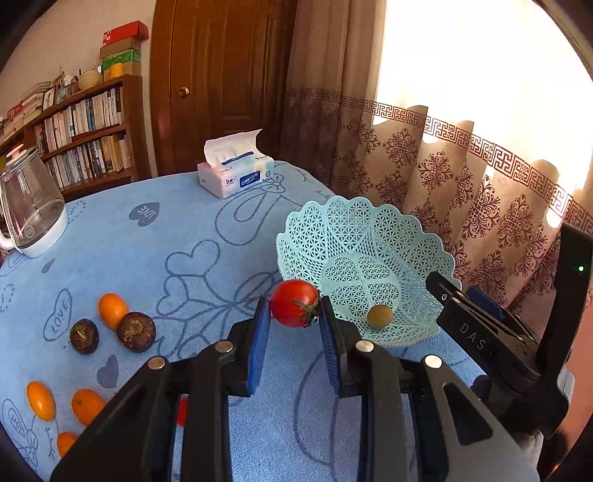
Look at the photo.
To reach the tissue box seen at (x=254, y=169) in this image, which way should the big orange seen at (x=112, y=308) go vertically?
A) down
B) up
B
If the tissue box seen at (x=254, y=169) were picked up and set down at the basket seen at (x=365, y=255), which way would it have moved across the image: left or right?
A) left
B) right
B
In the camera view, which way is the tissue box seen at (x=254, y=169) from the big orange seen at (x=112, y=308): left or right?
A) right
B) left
A
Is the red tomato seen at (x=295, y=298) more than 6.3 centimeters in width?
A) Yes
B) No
B
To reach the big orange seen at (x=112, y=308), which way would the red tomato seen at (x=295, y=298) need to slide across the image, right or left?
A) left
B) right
A
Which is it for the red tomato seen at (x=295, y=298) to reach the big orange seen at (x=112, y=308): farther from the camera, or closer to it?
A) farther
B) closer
A
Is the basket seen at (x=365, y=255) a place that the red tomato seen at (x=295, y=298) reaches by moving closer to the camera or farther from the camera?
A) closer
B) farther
B
